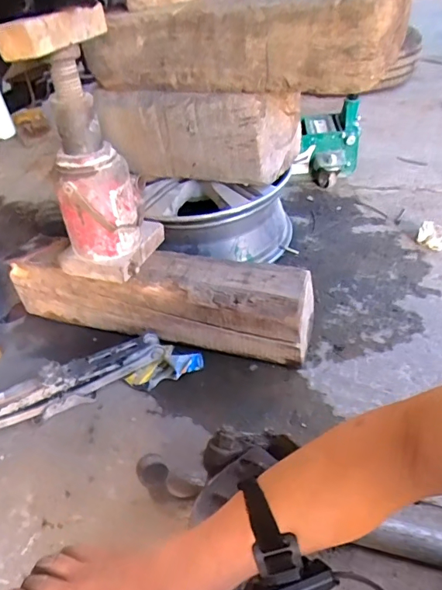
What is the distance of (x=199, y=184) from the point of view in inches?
40.61

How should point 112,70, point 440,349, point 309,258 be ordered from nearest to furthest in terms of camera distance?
point 440,349, point 112,70, point 309,258

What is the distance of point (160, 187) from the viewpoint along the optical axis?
1.043 meters

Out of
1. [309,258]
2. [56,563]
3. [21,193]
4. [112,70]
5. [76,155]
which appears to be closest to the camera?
[56,563]

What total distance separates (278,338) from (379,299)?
299 millimetres

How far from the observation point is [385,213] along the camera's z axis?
123.6 centimetres

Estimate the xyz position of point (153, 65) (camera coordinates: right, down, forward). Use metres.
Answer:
(-0.130, -0.442, 0.886)

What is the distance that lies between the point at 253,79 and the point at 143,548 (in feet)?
2.588

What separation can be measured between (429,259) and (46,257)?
867 millimetres

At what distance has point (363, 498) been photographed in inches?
13.30

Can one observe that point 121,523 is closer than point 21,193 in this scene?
Yes

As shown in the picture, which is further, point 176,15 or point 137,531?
point 176,15

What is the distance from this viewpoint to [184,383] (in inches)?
33.18

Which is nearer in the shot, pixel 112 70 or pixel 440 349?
pixel 440 349

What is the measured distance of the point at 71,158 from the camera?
2.469 ft

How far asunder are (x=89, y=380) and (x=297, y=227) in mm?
687

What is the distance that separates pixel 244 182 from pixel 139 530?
69.4 centimetres

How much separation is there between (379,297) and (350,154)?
1.831 ft

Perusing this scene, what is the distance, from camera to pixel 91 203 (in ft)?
2.524

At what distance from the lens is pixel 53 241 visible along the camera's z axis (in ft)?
3.240

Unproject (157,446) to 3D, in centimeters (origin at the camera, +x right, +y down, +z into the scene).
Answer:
(-10.6, 25.5, 74.1)

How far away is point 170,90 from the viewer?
91.4 cm

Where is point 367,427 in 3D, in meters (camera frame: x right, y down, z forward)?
(0.115, 0.104, 0.350)
